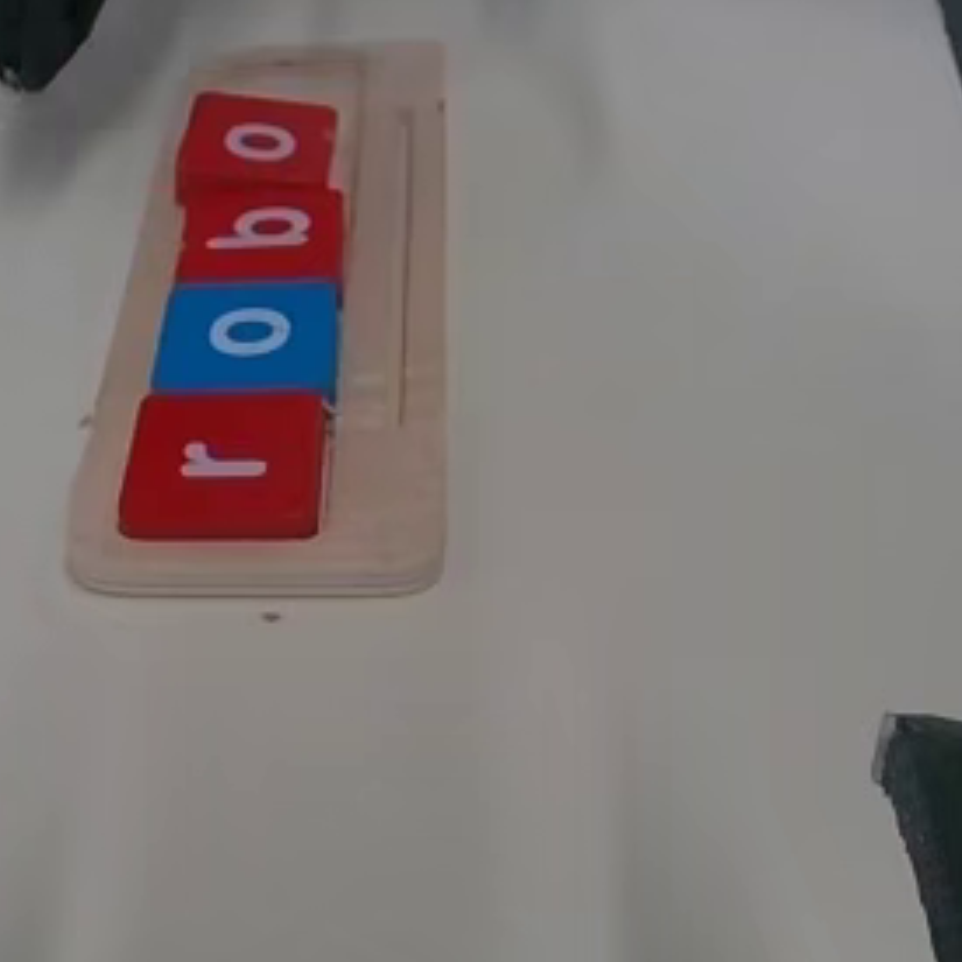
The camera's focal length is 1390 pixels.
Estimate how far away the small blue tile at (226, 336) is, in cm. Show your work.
Real size ≈ 3.2 cm
Edges: (162, 332), (336, 343)
Size in the image = sqrt((336 - 162)^2 + (343 - 332)^2) = 174 px
Depth = focal length * real size / size in the image = 1390 * 3.2 / 174 = 25.6 cm
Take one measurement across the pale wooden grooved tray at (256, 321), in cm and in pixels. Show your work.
Real size ≈ 6.0 cm
Edges: (120, 321), (442, 321)
Size in the image = 442 - 120 = 322 px
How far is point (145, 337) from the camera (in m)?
0.25
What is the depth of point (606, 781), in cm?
18.7
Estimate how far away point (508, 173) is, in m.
0.28
